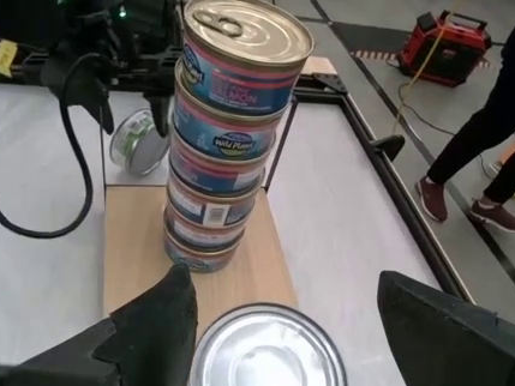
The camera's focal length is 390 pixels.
Q: Tell me the horizontal and vertical moves to align the end effector with the silver lid at pixel (249, 29).
[1] left: 0.015 metres, then up: 0.082 metres [2] left: 0.015 metres, then down: 0.082 metres
A: [1] left: 0.015 metres, then up: 0.082 metres
Q: How far is the silver lid at pixel (249, 29) from me, looking through this camera?
[1] 0.549 metres [2] 0.120 metres [3] 1.174 metres [4] 0.256 metres
A: [4] 0.256 metres
